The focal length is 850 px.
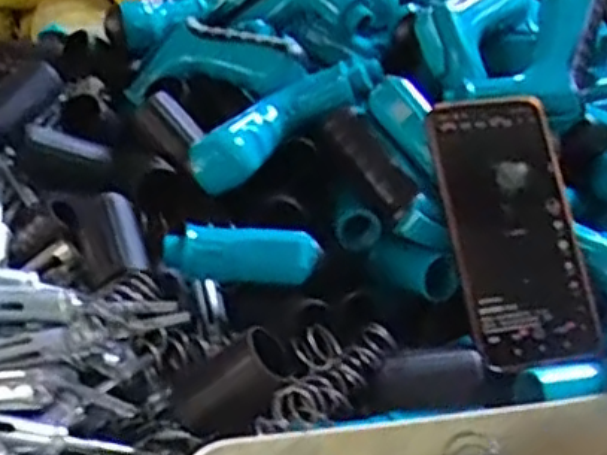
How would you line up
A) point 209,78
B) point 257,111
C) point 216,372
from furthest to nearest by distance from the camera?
1. point 209,78
2. point 257,111
3. point 216,372

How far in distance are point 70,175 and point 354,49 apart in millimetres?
237

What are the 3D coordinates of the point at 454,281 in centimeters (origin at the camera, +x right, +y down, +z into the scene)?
(8.9, 3.2, 50.5)

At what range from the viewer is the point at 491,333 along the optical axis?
1.599ft

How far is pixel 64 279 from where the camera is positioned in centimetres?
50.7

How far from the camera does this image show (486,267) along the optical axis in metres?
0.498

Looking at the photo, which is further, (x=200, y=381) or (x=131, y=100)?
(x=131, y=100)

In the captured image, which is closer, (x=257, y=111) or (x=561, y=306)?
(x=561, y=306)

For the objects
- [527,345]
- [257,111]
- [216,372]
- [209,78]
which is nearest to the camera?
[216,372]

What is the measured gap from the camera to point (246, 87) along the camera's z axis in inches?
23.93

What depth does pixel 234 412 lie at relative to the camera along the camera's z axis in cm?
43.2

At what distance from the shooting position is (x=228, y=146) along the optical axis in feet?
1.709

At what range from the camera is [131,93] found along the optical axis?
620 mm

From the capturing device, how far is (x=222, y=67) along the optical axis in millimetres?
606

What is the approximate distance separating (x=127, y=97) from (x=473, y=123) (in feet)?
0.835

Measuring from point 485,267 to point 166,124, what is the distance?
0.736ft

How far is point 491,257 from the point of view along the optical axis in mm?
500

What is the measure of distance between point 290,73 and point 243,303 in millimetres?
177

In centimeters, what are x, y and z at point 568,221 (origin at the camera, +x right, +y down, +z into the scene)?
(15.9, -0.4, 51.2)

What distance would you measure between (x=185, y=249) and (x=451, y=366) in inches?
6.41

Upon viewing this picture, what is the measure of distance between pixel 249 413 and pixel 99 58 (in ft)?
1.031

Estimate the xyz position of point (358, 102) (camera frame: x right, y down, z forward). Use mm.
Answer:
(37, -83, 564)

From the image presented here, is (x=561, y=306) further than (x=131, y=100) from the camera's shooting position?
No
